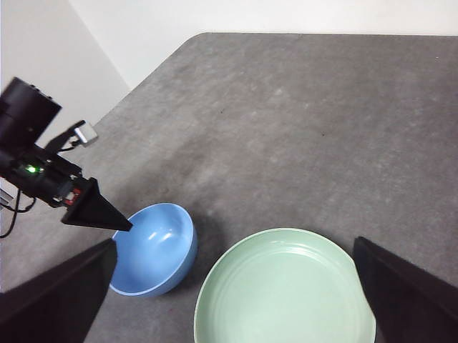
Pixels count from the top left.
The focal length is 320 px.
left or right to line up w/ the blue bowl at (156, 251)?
Left, I think.
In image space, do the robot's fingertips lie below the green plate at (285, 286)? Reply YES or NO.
NO.
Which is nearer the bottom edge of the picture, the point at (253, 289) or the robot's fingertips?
The point at (253, 289) is closer to the bottom edge than the robot's fingertips.
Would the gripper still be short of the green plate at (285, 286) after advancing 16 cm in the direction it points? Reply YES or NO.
YES
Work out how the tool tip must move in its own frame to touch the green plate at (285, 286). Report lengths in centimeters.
It's 6.0 cm to the right, 19.8 cm down and 20.7 cm forward in the gripper's frame.
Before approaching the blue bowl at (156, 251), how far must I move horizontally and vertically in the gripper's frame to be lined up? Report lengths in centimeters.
In the gripper's frame, pointing the fingers straight at the blue bowl at (156, 251) calls for a shift of 11.7 cm to the left and 21.6 cm down.
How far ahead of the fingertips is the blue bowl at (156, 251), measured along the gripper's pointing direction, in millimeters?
Around 301 mm to go.
